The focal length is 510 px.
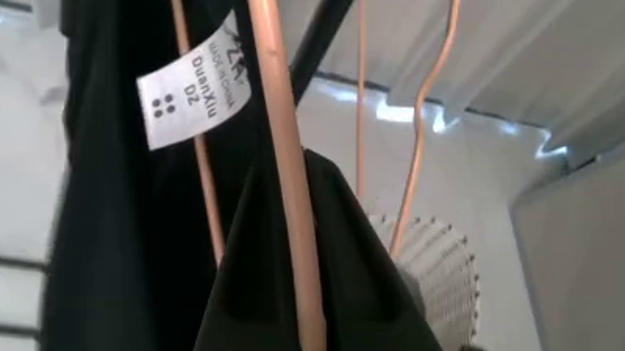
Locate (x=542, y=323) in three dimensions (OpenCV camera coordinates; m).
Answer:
(0.592, 0.386, 1.389)

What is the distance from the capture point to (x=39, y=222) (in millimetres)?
1074

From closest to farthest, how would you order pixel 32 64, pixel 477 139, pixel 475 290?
1. pixel 475 290
2. pixel 32 64
3. pixel 477 139

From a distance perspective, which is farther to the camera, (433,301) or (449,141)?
(449,141)

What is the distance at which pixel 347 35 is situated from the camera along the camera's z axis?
4.626 feet

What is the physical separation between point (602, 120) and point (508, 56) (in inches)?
16.86

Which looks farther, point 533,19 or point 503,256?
point 503,256

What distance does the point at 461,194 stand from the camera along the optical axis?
151.7 centimetres

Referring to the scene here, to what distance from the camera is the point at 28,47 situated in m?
1.259

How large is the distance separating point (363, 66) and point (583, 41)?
0.557 meters

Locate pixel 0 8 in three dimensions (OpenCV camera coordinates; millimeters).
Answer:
(-839, -453, 1270)

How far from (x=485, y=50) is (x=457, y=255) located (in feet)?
2.312

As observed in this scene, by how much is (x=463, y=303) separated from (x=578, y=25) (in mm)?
859

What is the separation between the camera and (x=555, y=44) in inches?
55.08

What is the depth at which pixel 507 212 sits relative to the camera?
1546 millimetres

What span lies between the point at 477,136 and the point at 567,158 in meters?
0.308

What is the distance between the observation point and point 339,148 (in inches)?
57.18

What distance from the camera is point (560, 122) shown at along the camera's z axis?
1685mm

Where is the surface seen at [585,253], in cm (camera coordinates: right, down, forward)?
(66.2, 19.3, 132.6)

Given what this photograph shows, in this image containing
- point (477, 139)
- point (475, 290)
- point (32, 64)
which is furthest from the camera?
point (477, 139)

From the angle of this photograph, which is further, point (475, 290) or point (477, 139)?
point (477, 139)

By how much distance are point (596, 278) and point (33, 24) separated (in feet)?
5.130

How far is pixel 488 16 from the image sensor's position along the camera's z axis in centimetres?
129.2
